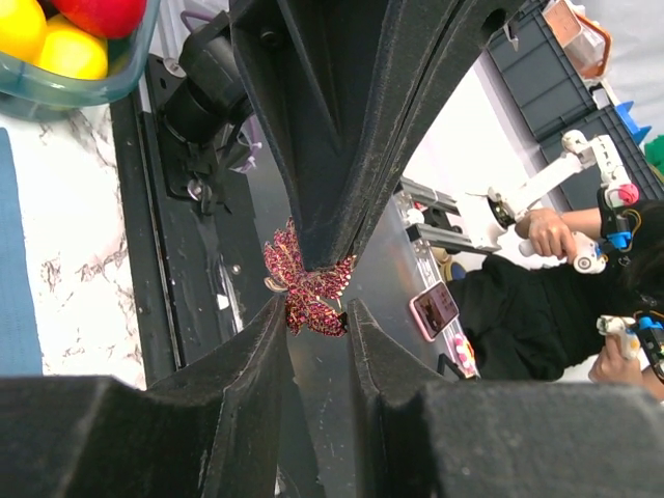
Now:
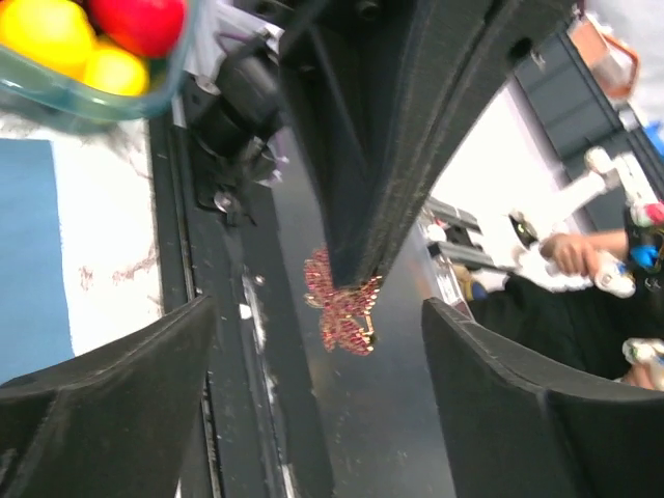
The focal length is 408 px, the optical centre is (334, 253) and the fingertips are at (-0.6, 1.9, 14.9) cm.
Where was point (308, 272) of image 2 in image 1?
[270, 254]
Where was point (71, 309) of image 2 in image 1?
[37, 306]
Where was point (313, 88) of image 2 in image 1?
[274, 57]
